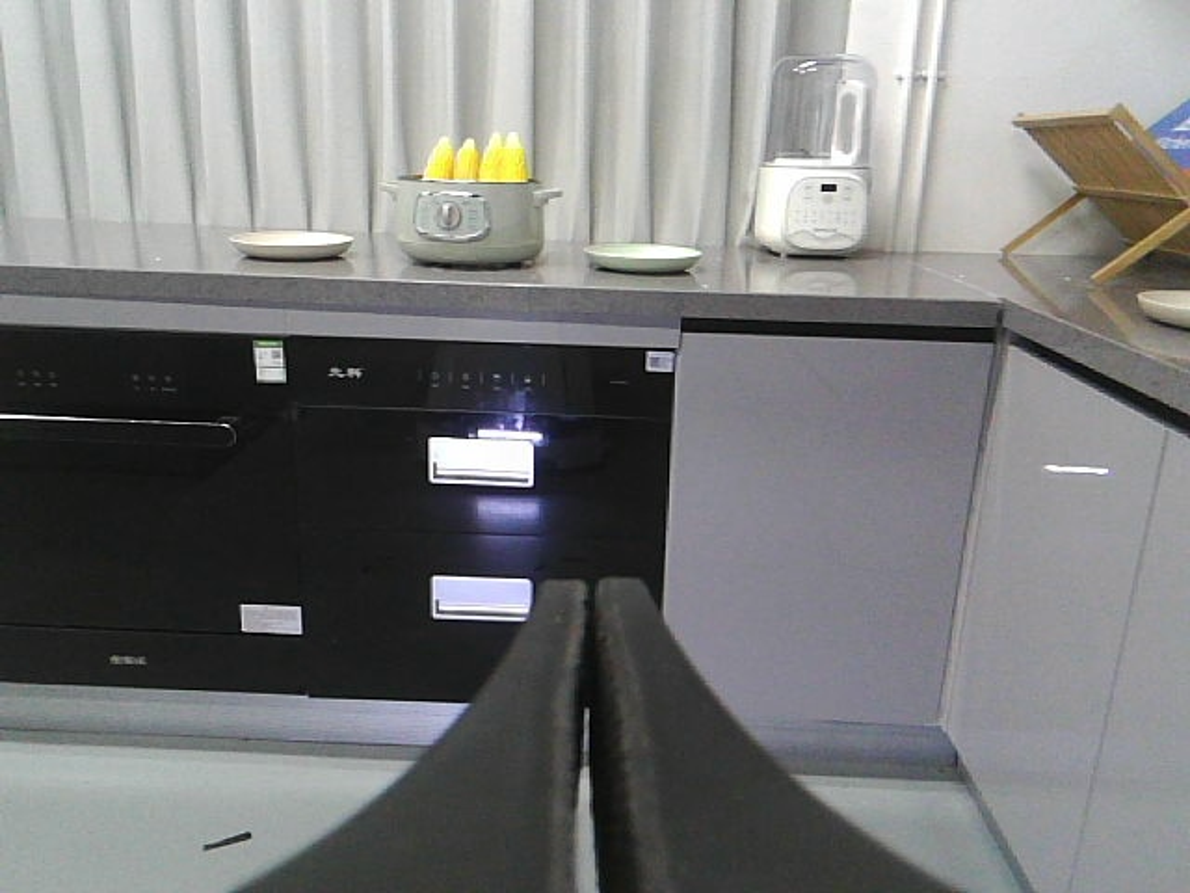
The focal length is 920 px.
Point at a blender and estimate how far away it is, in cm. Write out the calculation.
Location: (811, 181)
Endpoints: (809, 253), (819, 56)
Size in pixels = √((819 − 809)² + (253 − 56)²) = 197 px
Actual size ≈ 36.0 cm
Distance from the camera = focal length × actual size ÷ size in pixels = 920 × 36.0 ÷ 197 = 168.1 cm
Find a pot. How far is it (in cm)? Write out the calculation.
Location: (452, 222)
Endpoints: (397, 218), (542, 225)
Size in pixels = √((542 − 397)² + (225 − 218)²) = 145 px
Actual size ≈ 23.3 cm
Distance from the camera = focal length × actual size ÷ size in pixels = 920 × 23.3 ÷ 145 = 147.8 cm
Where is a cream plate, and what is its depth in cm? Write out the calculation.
Location: (266, 242)
Endpoints: (235, 245), (348, 245)
Size in pixels = 348 − 235 = 113 px
Actual size ≈ 17.6 cm
Distance from the camera = focal length × actual size ÷ size in pixels = 920 × 17.6 ÷ 113 = 143.3 cm
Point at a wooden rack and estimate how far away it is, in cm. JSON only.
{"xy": [1112, 162], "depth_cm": 156.3}
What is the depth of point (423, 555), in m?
1.497
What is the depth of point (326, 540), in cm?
148.9
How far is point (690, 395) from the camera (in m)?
1.397
